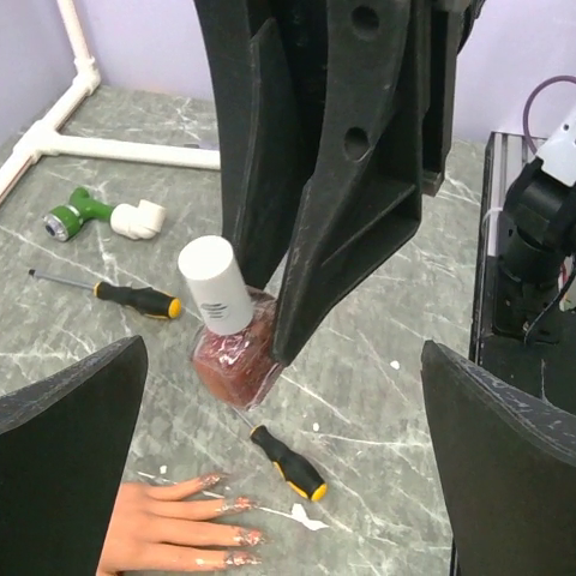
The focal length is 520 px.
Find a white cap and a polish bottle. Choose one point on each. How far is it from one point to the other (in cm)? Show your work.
White cap: at (209, 267), depth: about 14.2 cm
Polish bottle: at (237, 369), depth: about 17.1 cm
Gap across the image: about 3.2 cm
Depth gap = 17.1 - 14.2 = 2.9 cm
Straight-line distance = sqrt(gap across the image^2 + depth gap^2) = sqrt(3.2^2 + 2.9^2) = 4.3 cm
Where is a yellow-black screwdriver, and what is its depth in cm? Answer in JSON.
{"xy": [297, 471], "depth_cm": 43.7}
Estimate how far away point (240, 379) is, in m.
0.173
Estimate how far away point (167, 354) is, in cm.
53.8
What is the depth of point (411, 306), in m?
0.581
